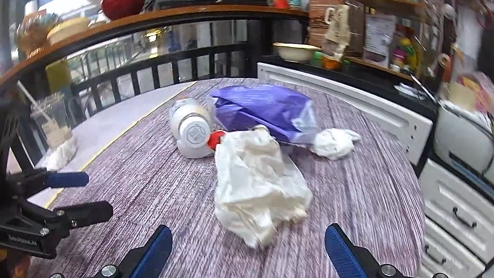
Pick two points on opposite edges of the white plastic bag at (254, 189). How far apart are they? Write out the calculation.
True size ≈ 8.8 cm
Edge pixels: (220, 143), (279, 223)
Apparent size = √((279 - 220)² + (223 - 143)²) = 99 px
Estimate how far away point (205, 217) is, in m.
0.214
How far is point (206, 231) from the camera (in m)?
0.199
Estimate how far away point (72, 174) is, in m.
0.187
